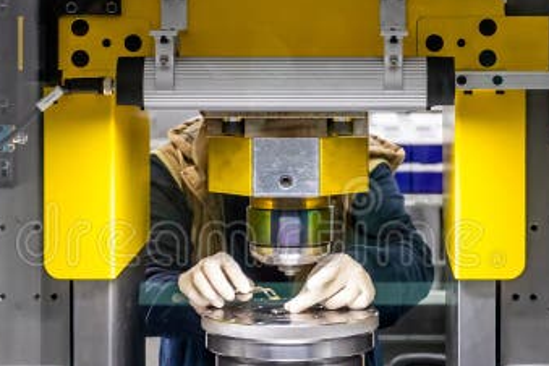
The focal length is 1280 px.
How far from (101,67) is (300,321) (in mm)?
422

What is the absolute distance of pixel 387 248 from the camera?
1677mm

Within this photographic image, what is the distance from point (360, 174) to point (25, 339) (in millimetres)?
496

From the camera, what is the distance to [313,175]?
1663mm

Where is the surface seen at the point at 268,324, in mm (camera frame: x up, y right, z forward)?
(-184, -8, 1657)

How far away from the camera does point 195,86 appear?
64.2 inches

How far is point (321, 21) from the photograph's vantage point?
1656 millimetres

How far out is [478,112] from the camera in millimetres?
1662

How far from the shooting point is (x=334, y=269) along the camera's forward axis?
1.66m

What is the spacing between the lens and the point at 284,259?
1669mm

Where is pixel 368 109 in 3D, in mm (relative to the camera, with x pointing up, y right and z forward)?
(93, 119, 1622)

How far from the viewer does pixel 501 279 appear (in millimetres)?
1702

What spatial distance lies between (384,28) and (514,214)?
0.30 m

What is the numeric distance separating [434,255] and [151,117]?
0.41m

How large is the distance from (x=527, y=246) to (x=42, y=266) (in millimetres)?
642

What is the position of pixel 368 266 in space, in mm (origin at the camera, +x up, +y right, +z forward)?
(-109, 123, 1673)

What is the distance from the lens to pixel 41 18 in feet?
5.46

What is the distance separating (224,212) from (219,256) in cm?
6
